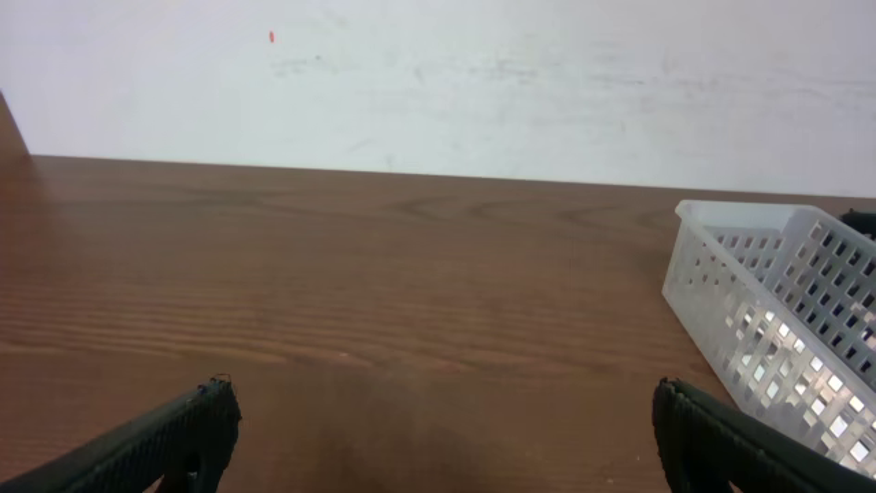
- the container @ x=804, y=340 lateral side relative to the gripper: right
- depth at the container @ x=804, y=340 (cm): 24.0
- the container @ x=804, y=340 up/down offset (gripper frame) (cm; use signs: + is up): -7.9
